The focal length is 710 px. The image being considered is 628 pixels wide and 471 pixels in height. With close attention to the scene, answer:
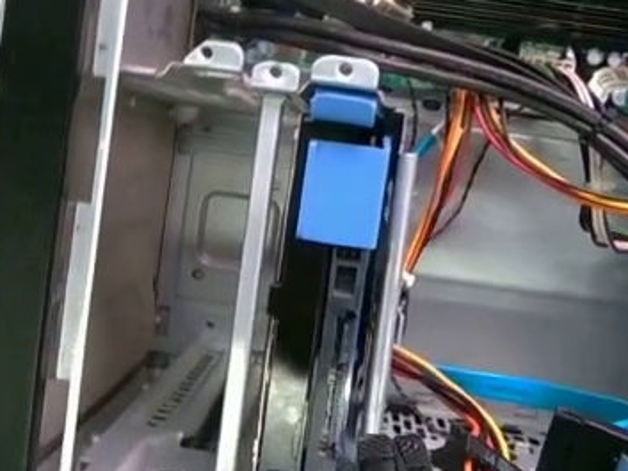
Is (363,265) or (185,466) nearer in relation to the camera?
(363,265)

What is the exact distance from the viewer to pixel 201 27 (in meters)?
0.30

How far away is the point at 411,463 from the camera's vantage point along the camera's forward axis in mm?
148

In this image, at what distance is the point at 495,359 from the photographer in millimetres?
340

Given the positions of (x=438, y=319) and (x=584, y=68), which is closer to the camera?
(x=584, y=68)

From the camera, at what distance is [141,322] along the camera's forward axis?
0.30 metres

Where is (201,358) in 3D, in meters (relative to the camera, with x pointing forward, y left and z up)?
(0.322, 0.050, -0.054)

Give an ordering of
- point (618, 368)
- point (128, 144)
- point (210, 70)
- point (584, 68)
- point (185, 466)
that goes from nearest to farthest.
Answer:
1. point (210, 70)
2. point (185, 466)
3. point (128, 144)
4. point (584, 68)
5. point (618, 368)

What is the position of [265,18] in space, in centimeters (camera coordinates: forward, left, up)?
(25.7, 1.8, 8.1)

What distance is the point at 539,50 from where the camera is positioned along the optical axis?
0.961 ft

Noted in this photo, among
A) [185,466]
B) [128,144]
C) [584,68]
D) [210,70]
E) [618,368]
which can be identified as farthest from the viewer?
[618,368]

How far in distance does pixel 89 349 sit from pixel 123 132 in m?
0.08

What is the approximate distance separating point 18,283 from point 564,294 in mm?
252

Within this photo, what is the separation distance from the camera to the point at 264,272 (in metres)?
0.19

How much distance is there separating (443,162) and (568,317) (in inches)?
4.95

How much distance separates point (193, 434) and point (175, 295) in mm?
117

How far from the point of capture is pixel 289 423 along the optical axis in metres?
0.19

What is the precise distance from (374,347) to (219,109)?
159mm

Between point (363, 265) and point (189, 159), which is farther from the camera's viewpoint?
point (189, 159)

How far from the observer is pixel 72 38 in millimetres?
166

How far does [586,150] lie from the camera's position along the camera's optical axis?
0.26 m

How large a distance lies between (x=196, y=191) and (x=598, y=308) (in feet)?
0.66

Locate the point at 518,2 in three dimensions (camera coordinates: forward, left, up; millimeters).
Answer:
(302, -91, 104)
